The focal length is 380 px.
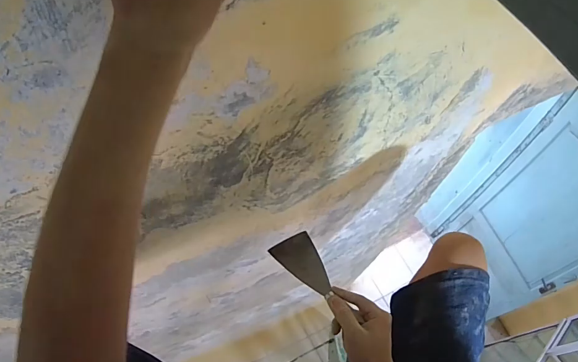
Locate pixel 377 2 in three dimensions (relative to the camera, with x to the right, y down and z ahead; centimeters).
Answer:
(9.7, -20.0, 38.7)

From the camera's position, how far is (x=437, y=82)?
0.62 m

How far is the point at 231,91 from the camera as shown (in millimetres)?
410

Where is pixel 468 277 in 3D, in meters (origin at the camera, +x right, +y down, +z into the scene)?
(0.265, 0.149, 0.514)

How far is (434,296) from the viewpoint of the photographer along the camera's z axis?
0.52m

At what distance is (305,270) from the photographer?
0.56 meters

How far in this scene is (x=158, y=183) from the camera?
49.2cm

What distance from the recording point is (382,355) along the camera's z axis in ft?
1.46

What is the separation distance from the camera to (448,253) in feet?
1.83

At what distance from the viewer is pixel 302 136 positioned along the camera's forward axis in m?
0.57

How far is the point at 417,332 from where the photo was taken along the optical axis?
0.51 metres

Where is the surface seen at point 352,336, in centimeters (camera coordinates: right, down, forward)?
(8.0, 20.6, 47.0)
